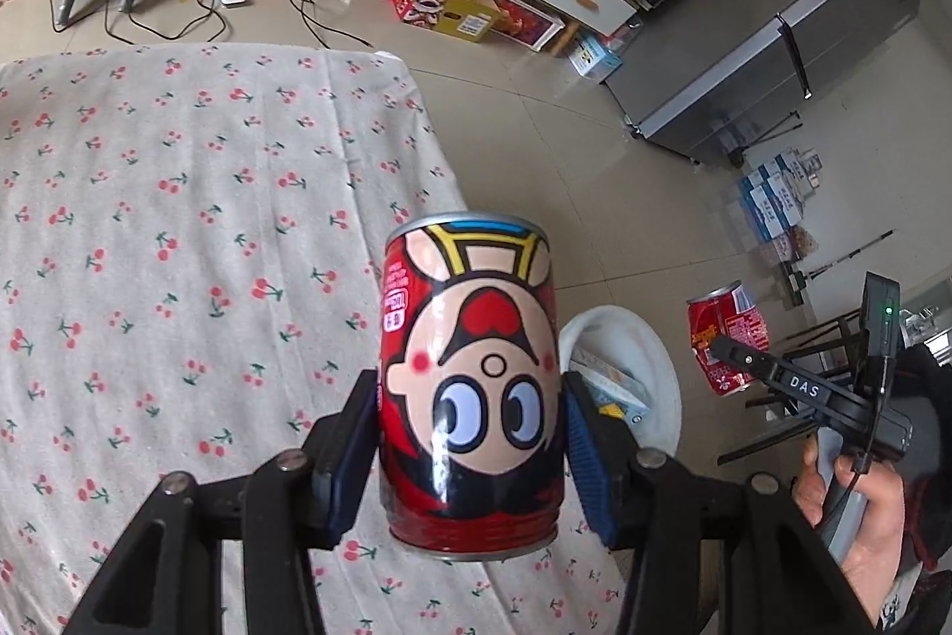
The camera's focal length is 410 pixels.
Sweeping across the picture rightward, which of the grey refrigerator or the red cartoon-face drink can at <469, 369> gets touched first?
The red cartoon-face drink can
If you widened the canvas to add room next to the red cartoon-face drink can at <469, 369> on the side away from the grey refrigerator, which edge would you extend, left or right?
Left
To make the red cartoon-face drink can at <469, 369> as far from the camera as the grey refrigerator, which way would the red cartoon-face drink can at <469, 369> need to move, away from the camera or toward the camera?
Away from the camera
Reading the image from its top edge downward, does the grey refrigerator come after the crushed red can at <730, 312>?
No
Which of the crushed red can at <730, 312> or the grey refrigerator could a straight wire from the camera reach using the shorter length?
The crushed red can
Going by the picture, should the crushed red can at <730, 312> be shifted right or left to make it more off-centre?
Right
